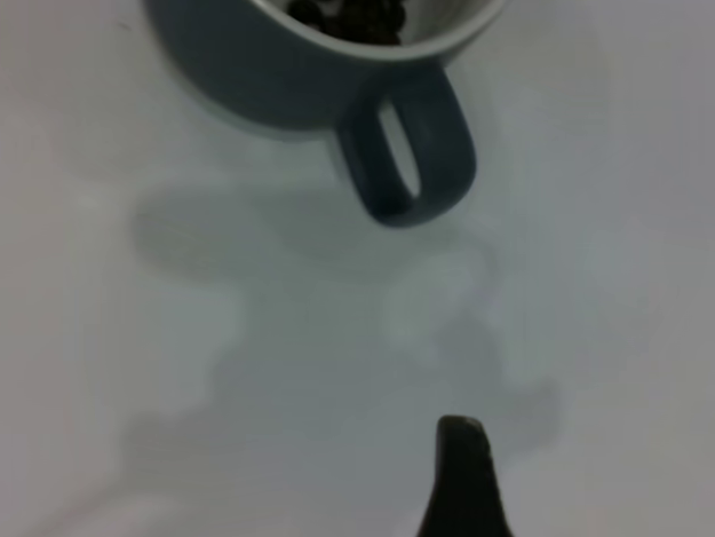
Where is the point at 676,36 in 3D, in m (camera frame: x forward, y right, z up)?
(0.272, 0.123, 0.089)

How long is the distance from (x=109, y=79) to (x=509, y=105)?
5.35 inches

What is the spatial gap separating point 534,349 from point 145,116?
0.525 ft

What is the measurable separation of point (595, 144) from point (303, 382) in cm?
14.0

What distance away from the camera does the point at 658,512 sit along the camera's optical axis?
28.6 centimetres

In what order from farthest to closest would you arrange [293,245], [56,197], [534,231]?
[534,231], [293,245], [56,197]

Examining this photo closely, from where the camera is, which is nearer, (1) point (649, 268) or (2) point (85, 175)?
(2) point (85, 175)

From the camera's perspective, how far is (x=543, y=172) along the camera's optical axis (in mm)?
259

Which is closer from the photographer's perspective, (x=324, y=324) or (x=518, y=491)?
(x=324, y=324)

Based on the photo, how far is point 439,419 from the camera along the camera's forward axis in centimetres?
25.2

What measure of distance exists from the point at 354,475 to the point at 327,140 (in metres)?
0.12

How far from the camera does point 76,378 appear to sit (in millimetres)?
212

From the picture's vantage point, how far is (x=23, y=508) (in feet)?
0.69

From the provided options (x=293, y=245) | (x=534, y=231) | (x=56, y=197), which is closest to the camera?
(x=56, y=197)

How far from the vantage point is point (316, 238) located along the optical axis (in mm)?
233

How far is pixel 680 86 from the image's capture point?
10.79 inches

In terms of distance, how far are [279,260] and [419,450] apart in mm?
86

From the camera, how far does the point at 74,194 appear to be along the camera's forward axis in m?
0.21

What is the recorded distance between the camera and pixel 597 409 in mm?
273

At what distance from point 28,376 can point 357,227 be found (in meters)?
0.11

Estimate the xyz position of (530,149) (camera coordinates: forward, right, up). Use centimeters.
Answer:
(25.6, 6.3, 4.3)

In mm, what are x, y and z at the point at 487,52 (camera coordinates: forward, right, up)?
(248, 46, 76)

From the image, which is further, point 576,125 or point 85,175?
point 576,125
